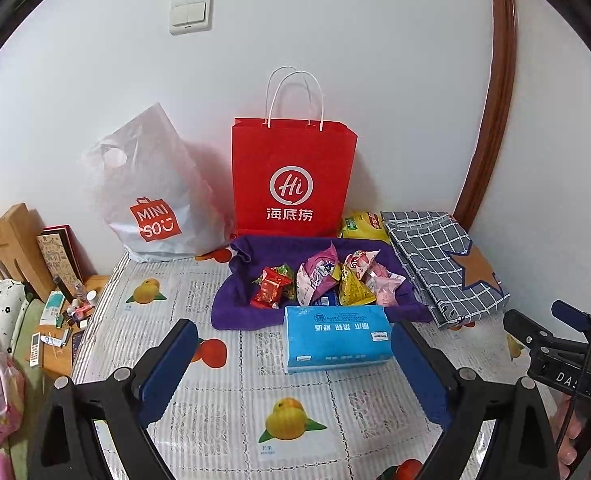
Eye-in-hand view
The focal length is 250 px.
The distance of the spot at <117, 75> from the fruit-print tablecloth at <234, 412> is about 713 mm.
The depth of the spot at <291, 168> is 462 mm.
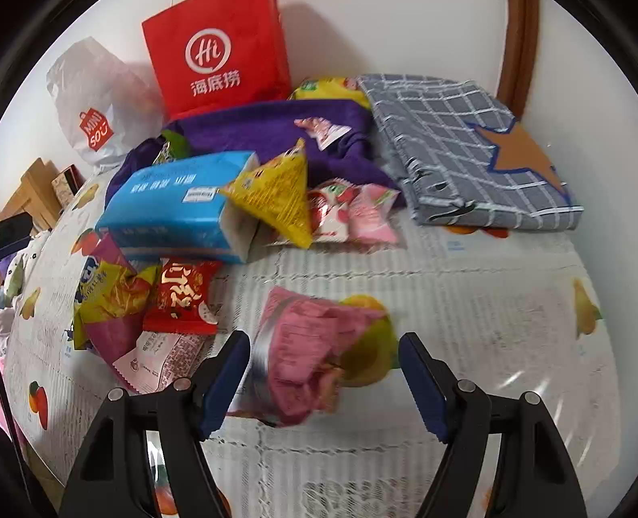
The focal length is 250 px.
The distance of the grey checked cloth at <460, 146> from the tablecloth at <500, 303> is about 207 mm.
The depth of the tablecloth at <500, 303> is 155 mm.
